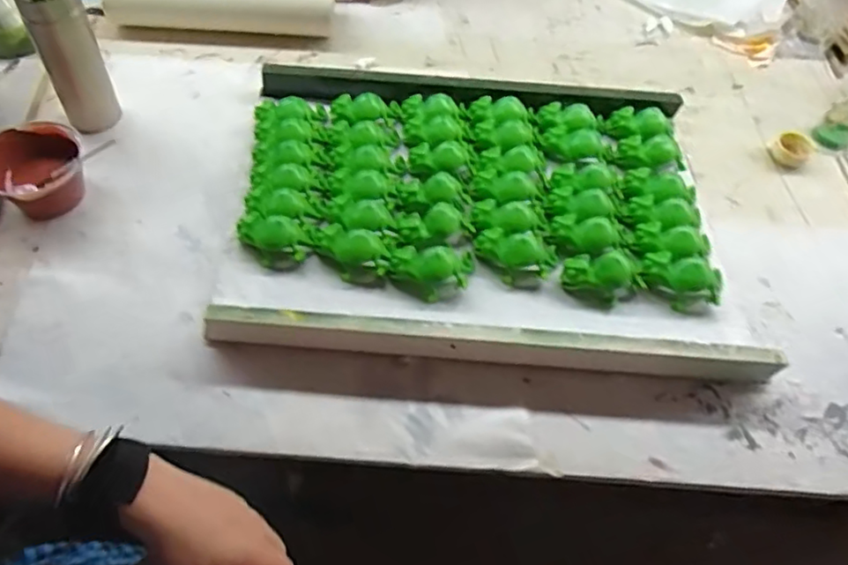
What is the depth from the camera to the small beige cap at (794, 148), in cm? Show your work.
Edge pixels: (767, 150), (814, 150)
Actual span parallel to the image plane ≈ 6.6 cm
Span in pixels = 814 - 767 = 47 px
Focal length ≈ 600 px
Distance from the camera = focal length · actual span / span in pixels = 600 · 6.6 / 47 = 84.3 cm
